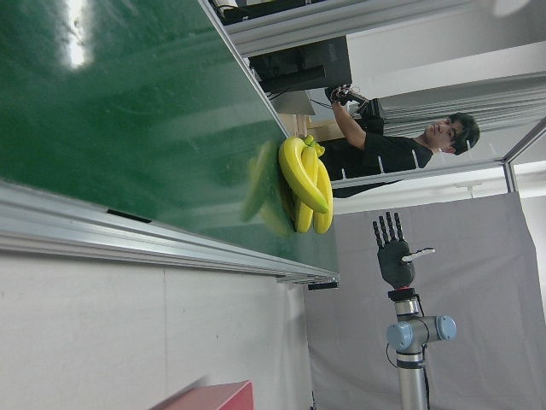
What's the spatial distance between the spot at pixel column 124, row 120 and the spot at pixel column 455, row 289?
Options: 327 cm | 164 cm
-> 164 cm
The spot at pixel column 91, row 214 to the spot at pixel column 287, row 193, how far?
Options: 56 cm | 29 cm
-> 56 cm
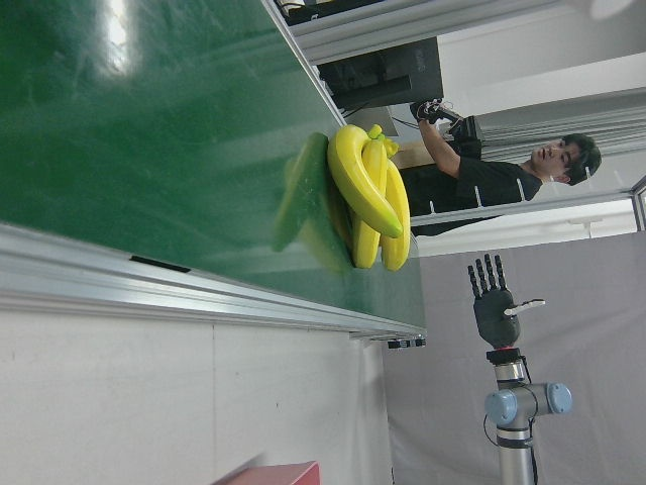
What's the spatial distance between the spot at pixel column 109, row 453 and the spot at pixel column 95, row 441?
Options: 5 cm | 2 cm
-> 2 cm
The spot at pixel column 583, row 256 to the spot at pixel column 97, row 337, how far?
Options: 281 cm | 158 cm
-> 158 cm
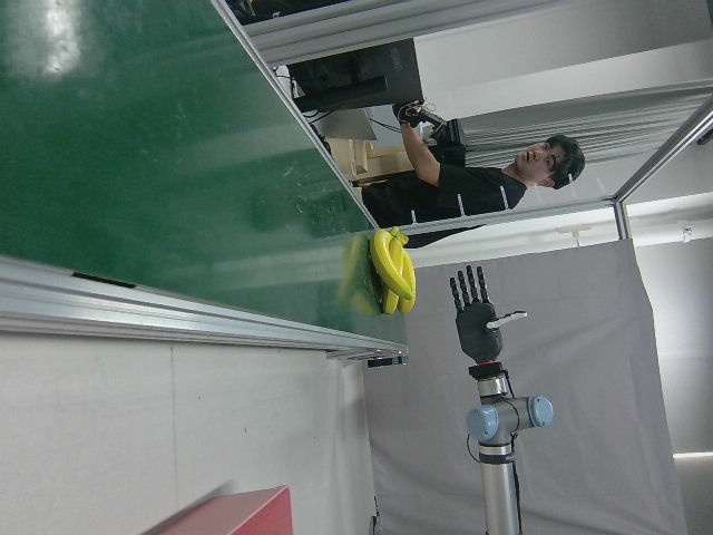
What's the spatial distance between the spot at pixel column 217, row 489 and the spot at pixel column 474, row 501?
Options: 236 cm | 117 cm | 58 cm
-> 117 cm
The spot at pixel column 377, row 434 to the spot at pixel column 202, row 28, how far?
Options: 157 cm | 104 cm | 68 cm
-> 157 cm
